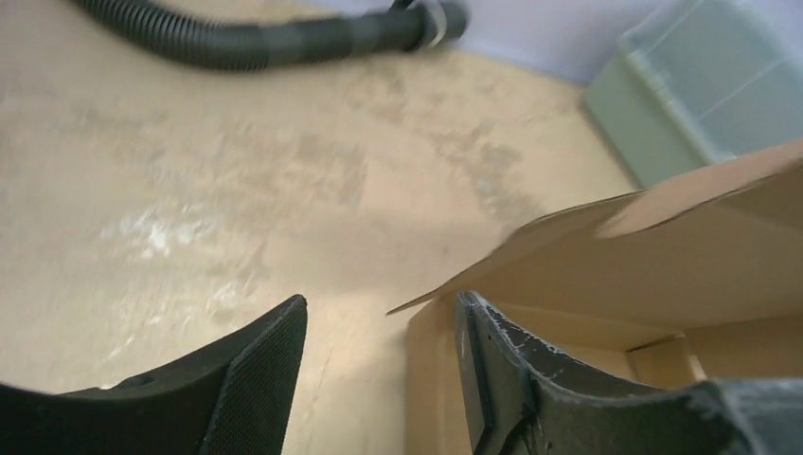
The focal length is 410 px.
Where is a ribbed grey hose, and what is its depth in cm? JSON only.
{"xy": [205, 43], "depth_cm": 38.2}
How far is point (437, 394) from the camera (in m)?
0.272
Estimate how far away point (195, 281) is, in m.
0.309
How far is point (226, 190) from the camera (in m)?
0.354
